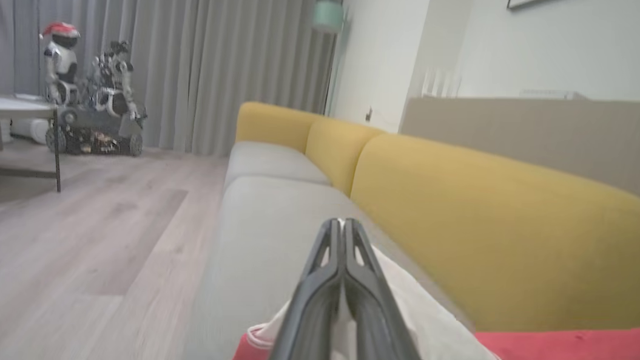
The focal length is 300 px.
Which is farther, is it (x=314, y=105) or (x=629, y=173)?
(x=314, y=105)

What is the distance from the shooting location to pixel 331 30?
3017mm

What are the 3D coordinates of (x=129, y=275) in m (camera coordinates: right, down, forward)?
(-0.689, 0.346, 1.080)

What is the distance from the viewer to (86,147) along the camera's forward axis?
2.533 meters

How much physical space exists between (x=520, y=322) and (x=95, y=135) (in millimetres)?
3128

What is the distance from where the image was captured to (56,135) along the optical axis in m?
1.614

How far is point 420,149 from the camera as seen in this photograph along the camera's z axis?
1.051 m

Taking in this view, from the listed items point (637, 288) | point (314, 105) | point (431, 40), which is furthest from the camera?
point (314, 105)

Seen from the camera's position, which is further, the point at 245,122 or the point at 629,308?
the point at 245,122

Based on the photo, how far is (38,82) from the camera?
286.5 cm

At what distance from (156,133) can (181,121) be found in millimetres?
291

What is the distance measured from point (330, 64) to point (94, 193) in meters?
2.674

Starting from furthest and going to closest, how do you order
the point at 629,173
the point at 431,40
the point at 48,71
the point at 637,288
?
the point at 48,71, the point at 431,40, the point at 629,173, the point at 637,288

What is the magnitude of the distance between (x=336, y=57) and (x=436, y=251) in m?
2.969

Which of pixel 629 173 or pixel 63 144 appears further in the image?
pixel 63 144

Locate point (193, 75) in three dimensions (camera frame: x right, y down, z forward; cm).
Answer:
(-131.0, -108.0, 323.2)

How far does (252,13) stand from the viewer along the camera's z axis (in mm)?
3233

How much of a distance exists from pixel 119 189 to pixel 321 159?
1285 millimetres

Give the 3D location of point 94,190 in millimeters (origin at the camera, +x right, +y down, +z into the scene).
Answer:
(-1338, 63, 1817)

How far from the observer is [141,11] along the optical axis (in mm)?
3012

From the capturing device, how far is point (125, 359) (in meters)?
0.737

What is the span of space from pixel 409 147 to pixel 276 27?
278.3cm

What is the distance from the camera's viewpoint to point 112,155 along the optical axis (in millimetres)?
2663
